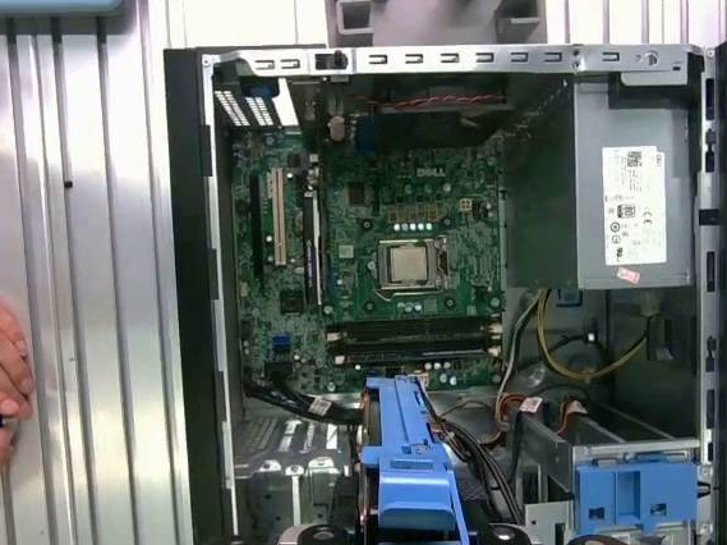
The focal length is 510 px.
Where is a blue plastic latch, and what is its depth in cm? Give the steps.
Pixel: (643, 494)
Endpoints: (577, 499), (697, 495)
Span in the image = sqrt((697 - 577)**2 + (499 - 495)**2) = 120 px
Real span ~ 8.3 cm
Depth = focal length * real span / span in the image = 510 * 8.3 / 120 = 35.3 cm
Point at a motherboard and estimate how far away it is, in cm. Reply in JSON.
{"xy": [367, 251], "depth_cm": 47.1}
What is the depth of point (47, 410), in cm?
47.9
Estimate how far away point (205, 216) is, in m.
0.308
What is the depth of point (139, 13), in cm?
46.7
